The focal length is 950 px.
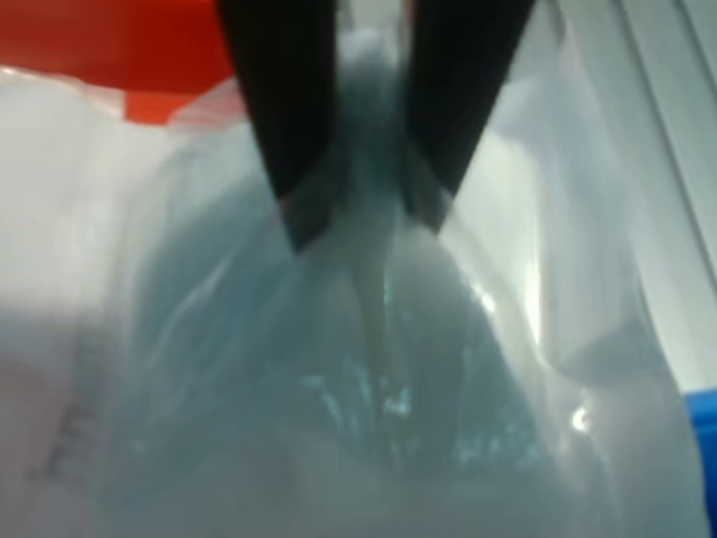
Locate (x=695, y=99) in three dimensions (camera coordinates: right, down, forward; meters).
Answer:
(0.181, -0.091, 0.521)

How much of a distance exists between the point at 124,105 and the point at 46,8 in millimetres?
55

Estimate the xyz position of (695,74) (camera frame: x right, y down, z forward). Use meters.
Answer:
(0.185, -0.107, 0.532)

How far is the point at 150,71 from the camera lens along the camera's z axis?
0.43 m

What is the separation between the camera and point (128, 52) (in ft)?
1.36

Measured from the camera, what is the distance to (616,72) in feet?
1.70

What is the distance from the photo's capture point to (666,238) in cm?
46.6

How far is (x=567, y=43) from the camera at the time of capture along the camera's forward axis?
0.51 meters

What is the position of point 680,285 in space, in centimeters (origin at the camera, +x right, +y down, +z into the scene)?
(15.1, 0.8, 45.3)

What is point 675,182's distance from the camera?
0.49 metres

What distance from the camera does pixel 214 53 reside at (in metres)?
0.42

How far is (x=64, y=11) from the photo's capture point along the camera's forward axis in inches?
15.49

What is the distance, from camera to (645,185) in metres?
0.48
